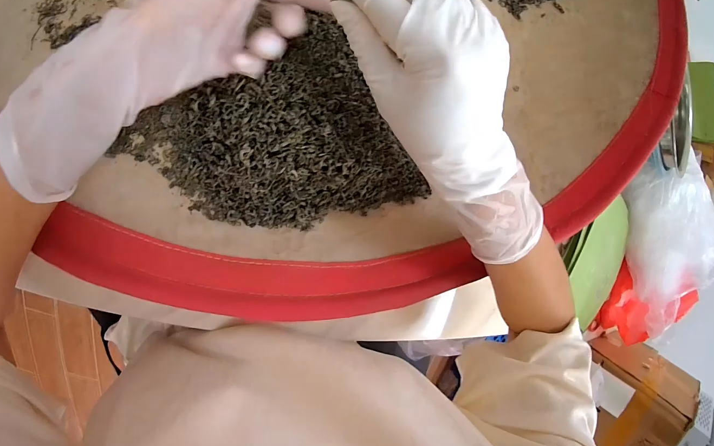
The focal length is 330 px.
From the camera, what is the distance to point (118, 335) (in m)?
0.352

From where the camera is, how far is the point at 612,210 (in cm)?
45.5

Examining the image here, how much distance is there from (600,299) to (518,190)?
527 millimetres

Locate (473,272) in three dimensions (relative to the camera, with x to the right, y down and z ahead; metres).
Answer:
(0.107, 0.045, 0.291)

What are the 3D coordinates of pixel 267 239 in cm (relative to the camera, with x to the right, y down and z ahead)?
(-6.9, 1.3, 25.1)

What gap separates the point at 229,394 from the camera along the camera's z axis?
19.7cm

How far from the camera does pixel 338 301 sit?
0.831 ft

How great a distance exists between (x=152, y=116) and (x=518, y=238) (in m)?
0.274

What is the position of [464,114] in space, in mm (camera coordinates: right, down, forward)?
(51, -50, 145)

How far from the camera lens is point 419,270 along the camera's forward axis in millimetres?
277

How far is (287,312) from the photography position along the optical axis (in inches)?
9.45

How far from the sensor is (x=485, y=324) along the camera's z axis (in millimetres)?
426

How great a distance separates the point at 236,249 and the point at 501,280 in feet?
0.697

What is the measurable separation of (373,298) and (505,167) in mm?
146

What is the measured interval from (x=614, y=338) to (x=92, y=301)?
1177 mm

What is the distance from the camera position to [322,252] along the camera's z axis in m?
0.268

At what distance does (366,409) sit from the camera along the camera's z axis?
0.643ft
